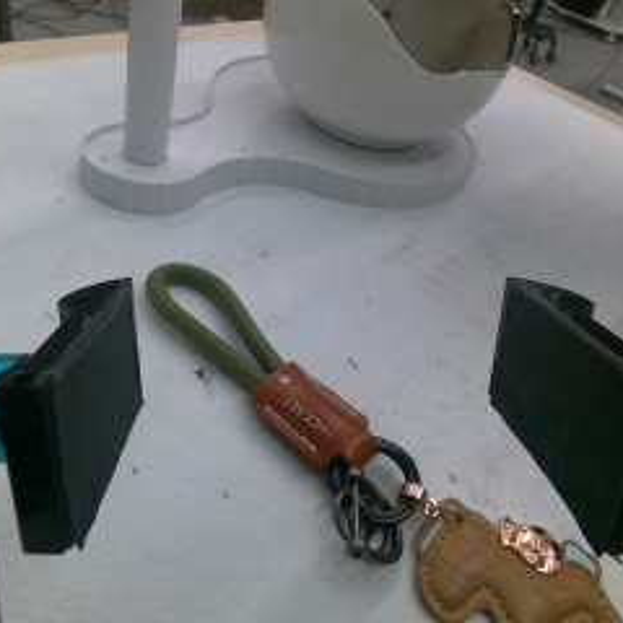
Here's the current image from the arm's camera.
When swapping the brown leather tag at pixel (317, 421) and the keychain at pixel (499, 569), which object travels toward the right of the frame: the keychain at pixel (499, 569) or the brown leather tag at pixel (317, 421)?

The brown leather tag

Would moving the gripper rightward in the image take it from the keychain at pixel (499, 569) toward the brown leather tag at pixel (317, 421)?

No

